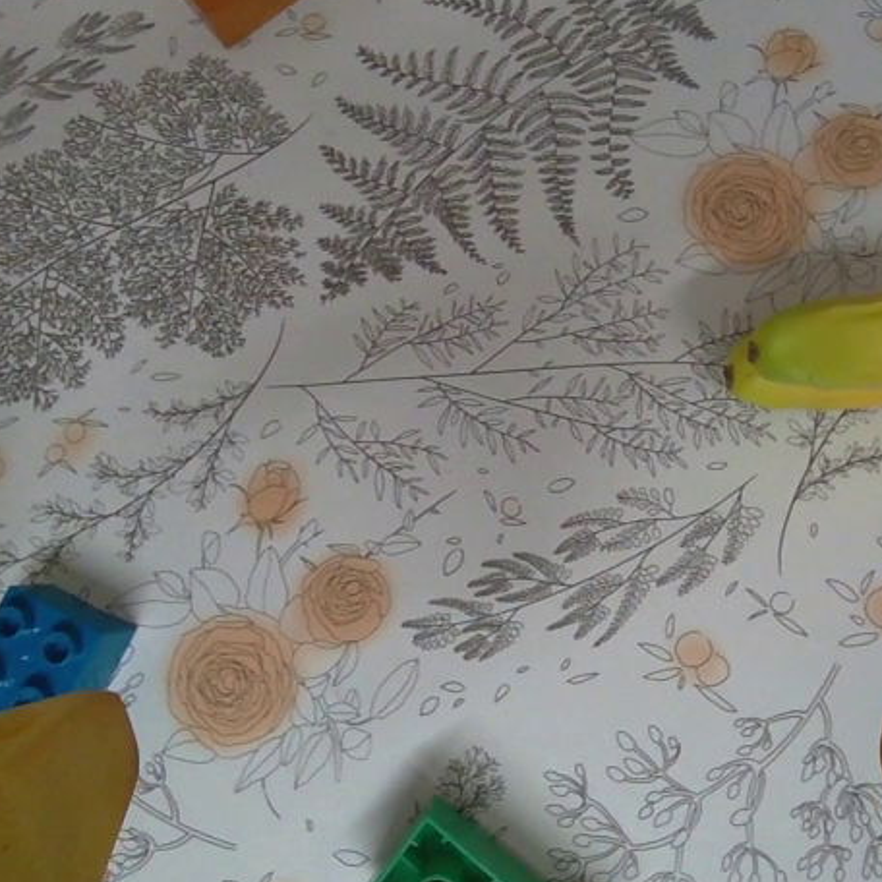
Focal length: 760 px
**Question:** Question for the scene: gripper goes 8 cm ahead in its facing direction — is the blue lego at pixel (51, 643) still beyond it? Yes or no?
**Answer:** yes

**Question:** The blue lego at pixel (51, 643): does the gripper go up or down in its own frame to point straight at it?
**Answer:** down

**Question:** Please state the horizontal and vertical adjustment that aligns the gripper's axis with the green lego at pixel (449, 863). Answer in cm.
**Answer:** left 1.4 cm, then down 11.3 cm

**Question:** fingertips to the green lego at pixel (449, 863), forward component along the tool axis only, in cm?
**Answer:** 6.2 cm

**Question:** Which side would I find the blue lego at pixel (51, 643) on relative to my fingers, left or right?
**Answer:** left

